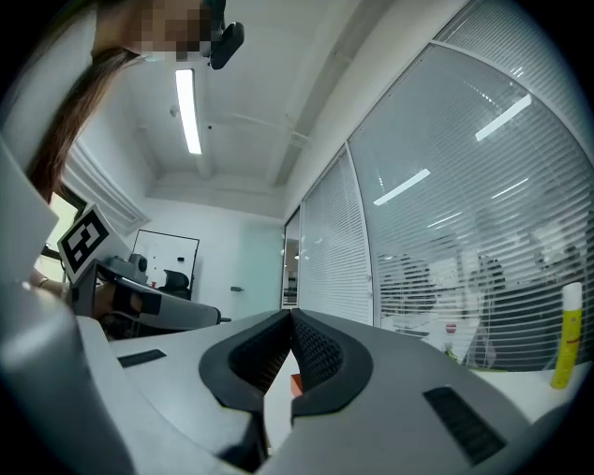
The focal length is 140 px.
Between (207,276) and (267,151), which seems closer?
(207,276)

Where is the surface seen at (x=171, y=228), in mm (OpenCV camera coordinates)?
(-2339, -175, 2138)

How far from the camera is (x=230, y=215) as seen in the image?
2.597 meters

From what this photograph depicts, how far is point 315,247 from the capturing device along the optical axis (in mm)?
1491

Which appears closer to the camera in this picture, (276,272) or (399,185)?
(399,185)

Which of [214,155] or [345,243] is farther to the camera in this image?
[214,155]

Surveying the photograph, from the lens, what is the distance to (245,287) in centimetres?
227.7

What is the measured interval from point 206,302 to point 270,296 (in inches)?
42.72

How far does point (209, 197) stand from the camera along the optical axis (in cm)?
257.3

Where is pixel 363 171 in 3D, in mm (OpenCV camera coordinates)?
(487, -483, 936)

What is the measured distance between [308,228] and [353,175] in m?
0.873

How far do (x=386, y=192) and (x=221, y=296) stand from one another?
2.564m

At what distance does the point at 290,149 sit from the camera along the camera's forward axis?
7.995 ft

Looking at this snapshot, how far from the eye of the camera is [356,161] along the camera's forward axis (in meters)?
1.016

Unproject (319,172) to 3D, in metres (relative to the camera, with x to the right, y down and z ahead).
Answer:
(0.265, -0.777, 1.605)

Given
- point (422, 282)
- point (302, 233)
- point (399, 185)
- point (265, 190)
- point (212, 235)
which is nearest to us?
point (422, 282)

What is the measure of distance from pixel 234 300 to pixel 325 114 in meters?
3.193

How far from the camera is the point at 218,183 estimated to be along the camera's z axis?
2.743m

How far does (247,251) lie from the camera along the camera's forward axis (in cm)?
247.9

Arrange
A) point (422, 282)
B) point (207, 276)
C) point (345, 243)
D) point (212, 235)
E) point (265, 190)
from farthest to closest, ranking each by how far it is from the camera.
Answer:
point (265, 190)
point (212, 235)
point (207, 276)
point (345, 243)
point (422, 282)

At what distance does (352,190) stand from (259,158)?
232.8 centimetres

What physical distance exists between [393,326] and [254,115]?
2.898 metres

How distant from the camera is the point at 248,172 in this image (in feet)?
9.625
